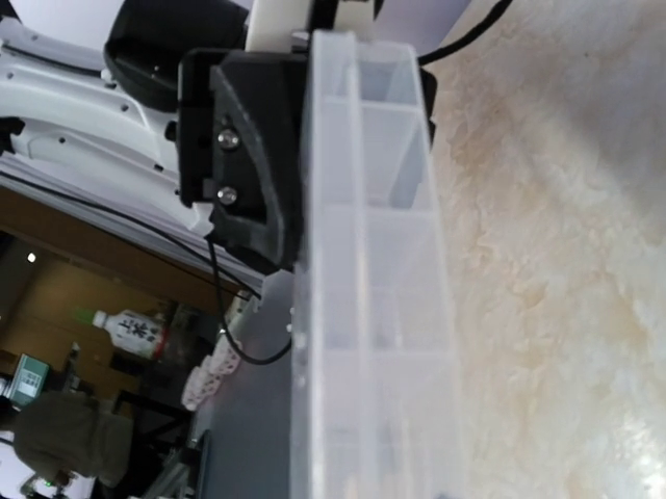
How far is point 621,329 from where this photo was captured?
0.734ft

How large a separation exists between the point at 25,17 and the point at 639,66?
2.144 feet

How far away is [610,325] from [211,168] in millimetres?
192

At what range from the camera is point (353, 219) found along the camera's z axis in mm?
86

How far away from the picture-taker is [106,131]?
1.129 feet

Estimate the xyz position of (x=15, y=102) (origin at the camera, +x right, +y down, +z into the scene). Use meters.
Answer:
(-0.222, -0.105, 0.336)

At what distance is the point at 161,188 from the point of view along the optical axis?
448 millimetres

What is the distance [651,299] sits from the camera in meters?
0.214

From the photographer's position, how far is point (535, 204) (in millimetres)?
317

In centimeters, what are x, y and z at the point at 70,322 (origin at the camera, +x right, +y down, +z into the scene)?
(-271.7, 76.8, 524.4)

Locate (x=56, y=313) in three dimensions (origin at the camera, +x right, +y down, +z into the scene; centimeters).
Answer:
(-286.6, 67.1, 522.8)

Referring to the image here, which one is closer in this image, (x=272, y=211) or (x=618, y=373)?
(x=272, y=211)

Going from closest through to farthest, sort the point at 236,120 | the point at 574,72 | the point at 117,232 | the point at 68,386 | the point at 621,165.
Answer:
1. the point at 236,120
2. the point at 621,165
3. the point at 574,72
4. the point at 117,232
5. the point at 68,386

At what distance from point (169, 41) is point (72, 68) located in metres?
0.133

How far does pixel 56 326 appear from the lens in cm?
517.8

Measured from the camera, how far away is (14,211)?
154.3cm

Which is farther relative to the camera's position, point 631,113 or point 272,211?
point 631,113

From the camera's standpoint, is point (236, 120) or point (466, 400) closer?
point (236, 120)

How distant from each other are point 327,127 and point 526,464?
21.7 cm

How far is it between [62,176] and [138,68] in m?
0.566

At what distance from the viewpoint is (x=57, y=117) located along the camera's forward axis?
344mm

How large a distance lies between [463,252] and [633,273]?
5.93 inches

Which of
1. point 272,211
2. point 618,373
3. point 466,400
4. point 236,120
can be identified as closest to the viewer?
point 272,211
